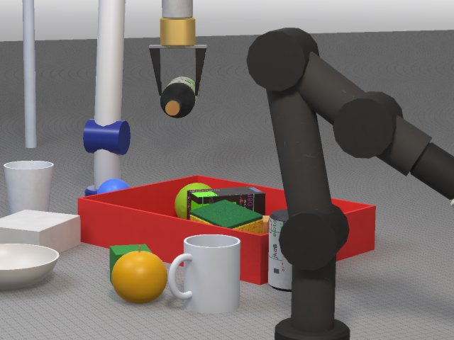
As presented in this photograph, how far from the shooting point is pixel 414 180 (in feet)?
8.662

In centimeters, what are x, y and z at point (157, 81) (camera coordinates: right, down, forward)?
(-15.6, -19.9, 272.1)

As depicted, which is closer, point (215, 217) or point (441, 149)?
point (441, 149)

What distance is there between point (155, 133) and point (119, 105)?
0.968 m

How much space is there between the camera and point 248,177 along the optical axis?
265.9 centimetres

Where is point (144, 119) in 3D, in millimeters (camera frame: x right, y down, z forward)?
(-241, -148, 3549)

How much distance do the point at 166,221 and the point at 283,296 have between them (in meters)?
0.265

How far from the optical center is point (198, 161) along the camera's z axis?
2.847 m

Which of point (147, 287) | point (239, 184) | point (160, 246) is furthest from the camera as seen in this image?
point (239, 184)

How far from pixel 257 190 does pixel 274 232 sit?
1.095ft

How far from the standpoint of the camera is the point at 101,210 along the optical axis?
2012 mm

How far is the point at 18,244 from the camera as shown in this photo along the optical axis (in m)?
1.857

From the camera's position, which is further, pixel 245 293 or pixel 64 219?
pixel 64 219

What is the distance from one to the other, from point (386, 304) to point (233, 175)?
39.80 inches

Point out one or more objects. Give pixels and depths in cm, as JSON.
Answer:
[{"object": "bottle", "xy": [179, 96], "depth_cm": 265.0}, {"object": "cup", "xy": [28, 185], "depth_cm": 211.8}]

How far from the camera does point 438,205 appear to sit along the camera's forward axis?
2384 mm

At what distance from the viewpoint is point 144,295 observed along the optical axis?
1.674 m

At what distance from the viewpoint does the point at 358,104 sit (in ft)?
4.560
